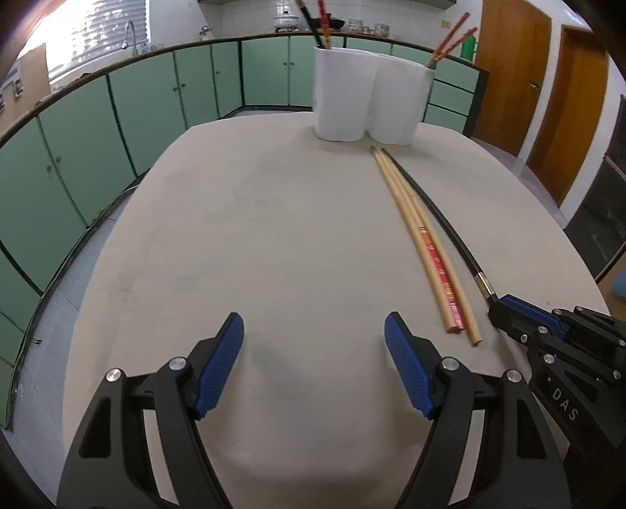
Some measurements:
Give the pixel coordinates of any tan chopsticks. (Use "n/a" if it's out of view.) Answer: (422, 242)
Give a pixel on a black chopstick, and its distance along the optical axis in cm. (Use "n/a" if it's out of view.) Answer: (442, 219), 18.7 cm
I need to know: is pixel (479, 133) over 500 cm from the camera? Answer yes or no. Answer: No.
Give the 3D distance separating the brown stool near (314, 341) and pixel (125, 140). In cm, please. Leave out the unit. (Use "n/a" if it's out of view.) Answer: n/a
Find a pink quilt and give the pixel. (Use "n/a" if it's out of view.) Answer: n/a
